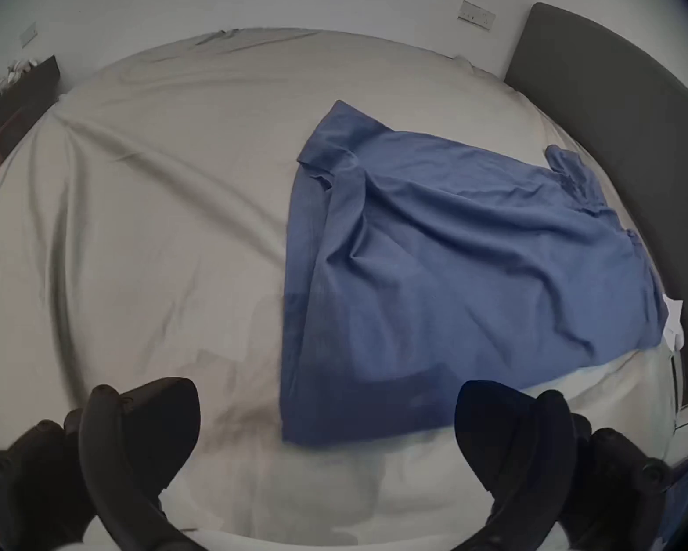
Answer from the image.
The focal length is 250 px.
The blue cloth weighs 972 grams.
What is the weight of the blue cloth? 972 grams.
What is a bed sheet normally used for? It covers a mattress so that people can sleep on it comfortably and keep it clean.
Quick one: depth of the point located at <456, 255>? 19.7 cm.
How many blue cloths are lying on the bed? One blue cloth.
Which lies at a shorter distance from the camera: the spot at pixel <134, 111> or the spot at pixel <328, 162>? The spot at pixel <328, 162>.
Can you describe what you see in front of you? A crumpled blue cloth lies on a bed covered with a beige sheet, with a dark grey headboard on the right and two black gripper parts at the bottom corners.
